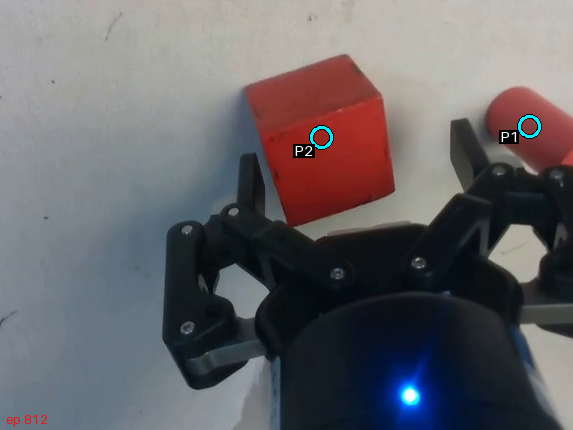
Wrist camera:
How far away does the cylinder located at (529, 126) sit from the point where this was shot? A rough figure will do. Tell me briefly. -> About 251mm from the camera.
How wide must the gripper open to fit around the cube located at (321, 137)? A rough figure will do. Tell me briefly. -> About 49mm.
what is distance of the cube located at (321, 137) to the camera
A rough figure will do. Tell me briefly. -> Maybe 212mm.
